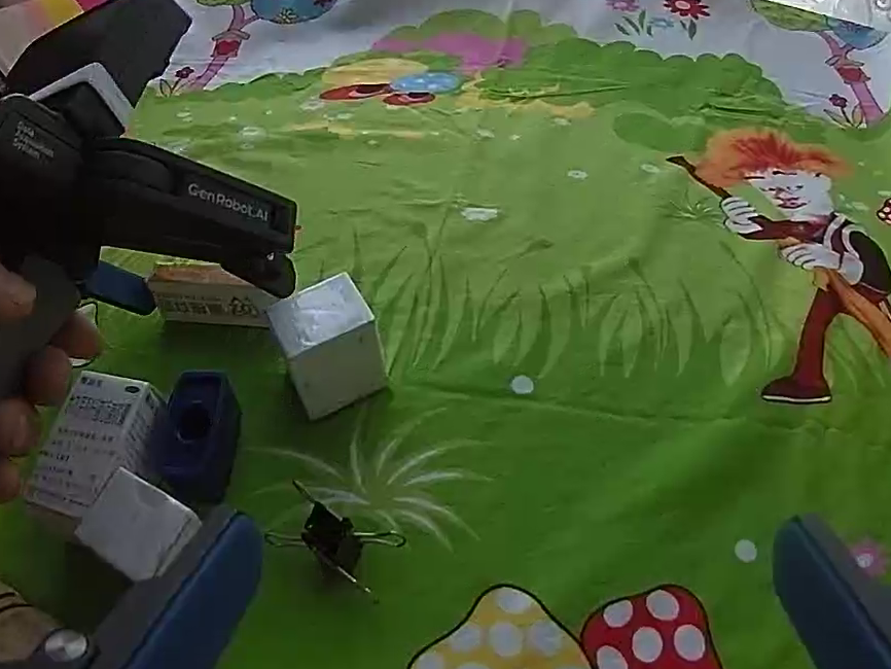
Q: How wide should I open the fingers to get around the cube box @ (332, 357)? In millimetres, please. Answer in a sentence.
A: For the cube box @ (332, 357), the width is 40mm.
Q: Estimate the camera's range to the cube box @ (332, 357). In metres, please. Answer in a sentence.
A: From the lens, the cube box @ (332, 357) is about 0.247m away.
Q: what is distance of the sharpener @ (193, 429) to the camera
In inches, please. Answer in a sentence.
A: The sharpener @ (193, 429) sits 9.5in from the camera.
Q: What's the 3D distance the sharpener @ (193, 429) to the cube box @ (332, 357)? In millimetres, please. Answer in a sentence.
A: The sharpener @ (193, 429) and the cube box @ (332, 357) sit about 70mm from each other.
